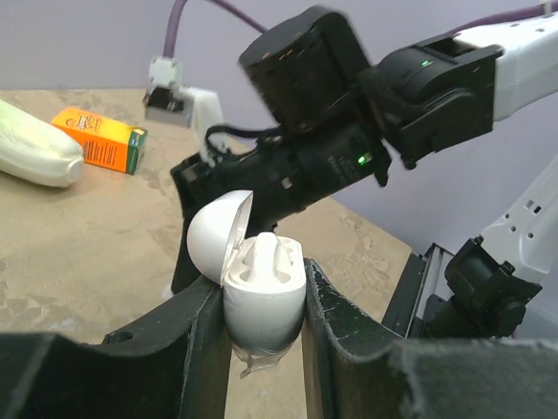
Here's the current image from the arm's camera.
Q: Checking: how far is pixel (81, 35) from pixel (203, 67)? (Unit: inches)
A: approximately 10.2 inches
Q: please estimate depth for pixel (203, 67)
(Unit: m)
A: approximately 0.870 metres
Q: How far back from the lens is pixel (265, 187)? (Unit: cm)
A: approximately 26.5 centimetres
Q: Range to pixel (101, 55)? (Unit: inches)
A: approximately 29.4 inches
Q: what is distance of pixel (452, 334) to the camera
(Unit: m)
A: approximately 0.446 metres
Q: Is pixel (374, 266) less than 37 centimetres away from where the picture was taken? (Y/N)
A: N
